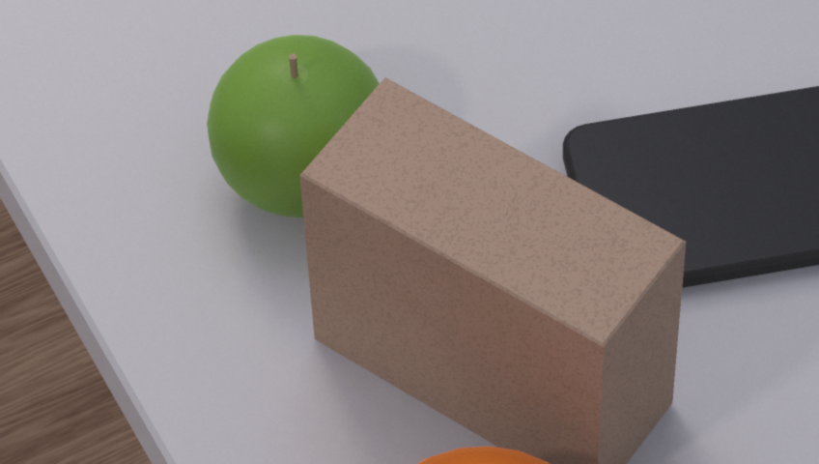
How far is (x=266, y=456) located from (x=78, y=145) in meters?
0.144

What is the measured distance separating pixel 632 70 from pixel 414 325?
0.534 feet

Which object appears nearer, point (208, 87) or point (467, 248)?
point (467, 248)

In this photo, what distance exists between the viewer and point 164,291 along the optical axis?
1.099 metres

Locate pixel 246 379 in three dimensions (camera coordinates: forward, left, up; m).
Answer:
(1.078, 0.054, -0.049)

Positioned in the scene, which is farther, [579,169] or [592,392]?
[579,169]

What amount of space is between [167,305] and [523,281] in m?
0.163

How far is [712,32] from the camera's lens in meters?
1.155

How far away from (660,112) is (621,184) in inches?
1.32

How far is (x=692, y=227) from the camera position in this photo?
3.603ft

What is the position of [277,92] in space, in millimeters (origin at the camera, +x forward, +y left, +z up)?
(1074, 44, 46)

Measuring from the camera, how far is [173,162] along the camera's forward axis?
3.703 feet

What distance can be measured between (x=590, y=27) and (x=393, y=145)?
6.64 inches

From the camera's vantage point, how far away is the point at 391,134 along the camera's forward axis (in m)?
1.014

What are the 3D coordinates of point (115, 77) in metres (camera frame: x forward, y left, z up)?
(1.150, 0.105, 0.055)

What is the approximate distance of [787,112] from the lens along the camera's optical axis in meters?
1.124

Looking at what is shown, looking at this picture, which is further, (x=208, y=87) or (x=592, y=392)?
(x=208, y=87)

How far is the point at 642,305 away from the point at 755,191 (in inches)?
5.38

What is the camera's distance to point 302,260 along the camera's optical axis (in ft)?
3.623

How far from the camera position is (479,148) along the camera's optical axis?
3.314 feet

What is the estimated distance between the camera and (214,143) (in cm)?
108.9
